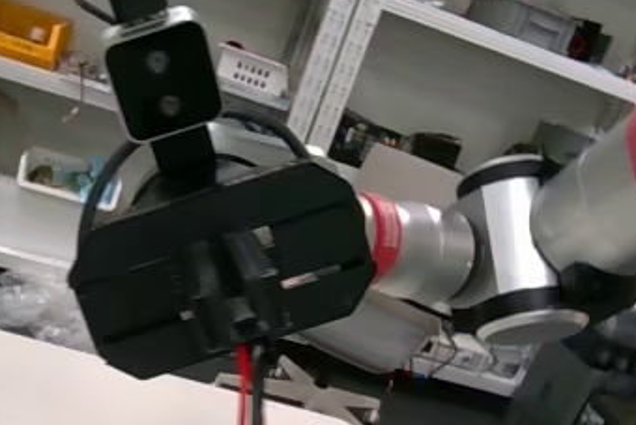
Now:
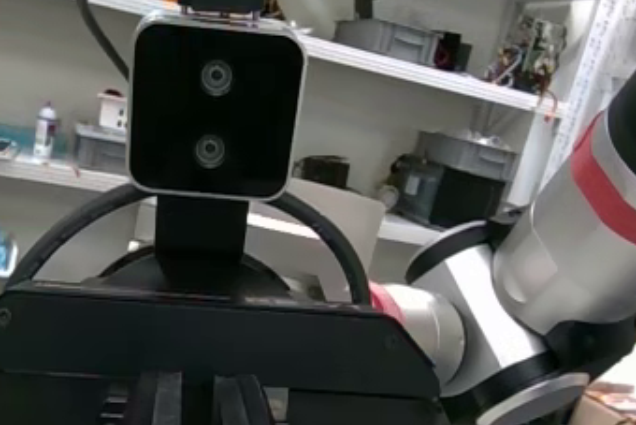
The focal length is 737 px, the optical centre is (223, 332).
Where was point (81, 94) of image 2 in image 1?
hidden
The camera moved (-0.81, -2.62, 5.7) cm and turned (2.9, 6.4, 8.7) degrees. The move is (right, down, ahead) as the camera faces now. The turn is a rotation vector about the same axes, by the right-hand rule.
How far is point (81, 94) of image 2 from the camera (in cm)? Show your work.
Match in image 1: hidden, so can't triangulate
Depth ≈ 279.1 cm
